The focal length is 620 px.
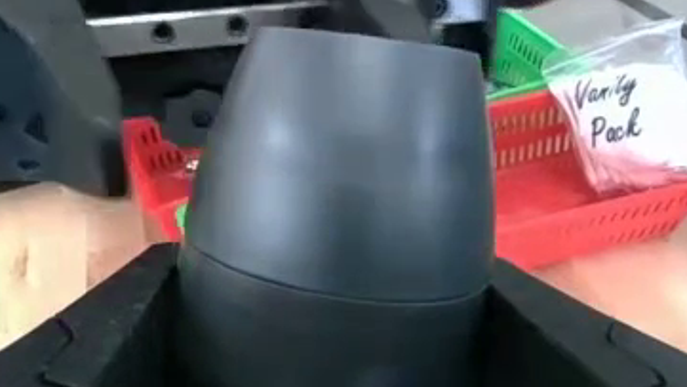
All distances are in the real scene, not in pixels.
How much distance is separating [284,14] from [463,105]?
0.10 meters

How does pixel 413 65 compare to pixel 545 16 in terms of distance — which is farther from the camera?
pixel 545 16

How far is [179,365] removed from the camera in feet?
0.28

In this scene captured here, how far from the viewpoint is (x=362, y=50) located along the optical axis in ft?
0.24

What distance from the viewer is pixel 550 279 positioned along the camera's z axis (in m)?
0.40

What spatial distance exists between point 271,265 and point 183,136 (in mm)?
117

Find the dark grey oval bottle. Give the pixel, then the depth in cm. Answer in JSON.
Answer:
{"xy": [333, 244], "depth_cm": 7.2}

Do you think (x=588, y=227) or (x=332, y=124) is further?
(x=588, y=227)

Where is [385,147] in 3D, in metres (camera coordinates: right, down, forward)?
(0.005, -0.005, 0.072)

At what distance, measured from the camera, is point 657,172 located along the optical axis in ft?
1.30

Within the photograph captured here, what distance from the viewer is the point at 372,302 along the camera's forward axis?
73 millimetres

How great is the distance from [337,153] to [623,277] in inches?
14.76

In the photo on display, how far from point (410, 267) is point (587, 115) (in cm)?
37.8

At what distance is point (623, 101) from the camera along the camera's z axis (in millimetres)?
396

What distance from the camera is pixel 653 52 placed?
38.5 centimetres

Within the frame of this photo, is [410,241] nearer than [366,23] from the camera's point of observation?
Yes

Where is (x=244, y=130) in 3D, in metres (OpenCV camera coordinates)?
(-0.012, -0.008, 0.075)

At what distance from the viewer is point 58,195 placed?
0.48m
